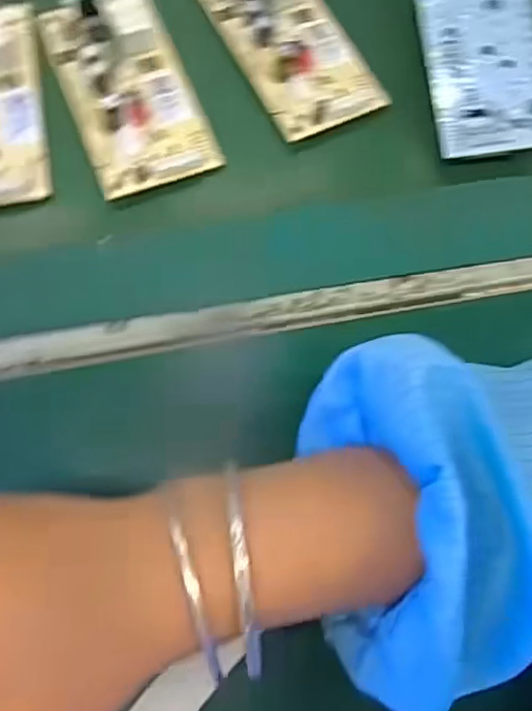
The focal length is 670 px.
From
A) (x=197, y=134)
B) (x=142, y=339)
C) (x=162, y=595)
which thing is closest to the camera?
(x=162, y=595)

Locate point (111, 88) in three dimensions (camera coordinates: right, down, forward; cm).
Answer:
(-7.6, -13.3, 32.9)

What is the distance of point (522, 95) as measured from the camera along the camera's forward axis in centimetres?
31.2

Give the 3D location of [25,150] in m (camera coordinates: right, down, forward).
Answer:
(-0.115, -0.099, 0.323)

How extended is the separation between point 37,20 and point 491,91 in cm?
23.1

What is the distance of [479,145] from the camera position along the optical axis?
1.017ft

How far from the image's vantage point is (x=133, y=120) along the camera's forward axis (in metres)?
0.322

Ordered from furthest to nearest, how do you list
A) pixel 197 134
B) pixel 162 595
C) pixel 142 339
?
pixel 197 134, pixel 142 339, pixel 162 595

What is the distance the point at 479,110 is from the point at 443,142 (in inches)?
0.96

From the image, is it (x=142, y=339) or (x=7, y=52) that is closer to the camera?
(x=142, y=339)

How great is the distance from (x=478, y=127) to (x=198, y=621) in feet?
0.826

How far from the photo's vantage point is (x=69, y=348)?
0.293 m

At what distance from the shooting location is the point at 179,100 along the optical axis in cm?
32.9

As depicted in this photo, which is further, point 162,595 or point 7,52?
point 7,52

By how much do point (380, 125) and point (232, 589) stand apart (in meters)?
0.235

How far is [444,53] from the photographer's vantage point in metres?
0.324

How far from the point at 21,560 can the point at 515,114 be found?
0.283m

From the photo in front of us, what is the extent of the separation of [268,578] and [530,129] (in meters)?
0.239

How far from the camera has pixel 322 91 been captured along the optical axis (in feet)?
1.078

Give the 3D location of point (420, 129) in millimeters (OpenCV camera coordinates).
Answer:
(76, -111, 319)

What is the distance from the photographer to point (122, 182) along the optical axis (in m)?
0.315

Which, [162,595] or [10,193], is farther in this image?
[10,193]

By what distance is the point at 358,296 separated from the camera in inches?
11.87
